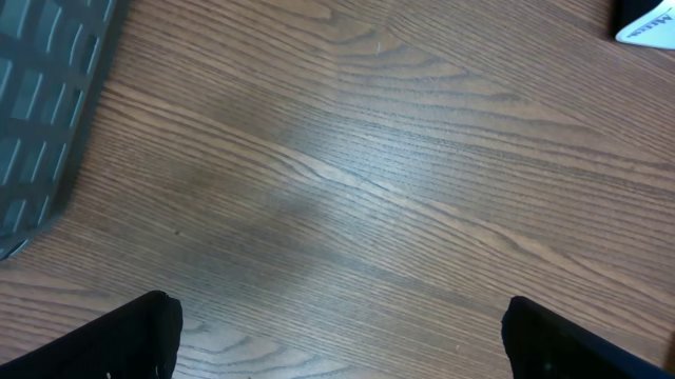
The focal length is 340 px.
what correction lines the end effector up with the white barcode scanner? horizontal and vertical
Report lengths in centimetres.
25.7 centimeters right / 7.8 centimeters up
Going 18 centimeters along the direction the fingers point: short of the white barcode scanner still? Write 1 for yes and 0 for no.
1
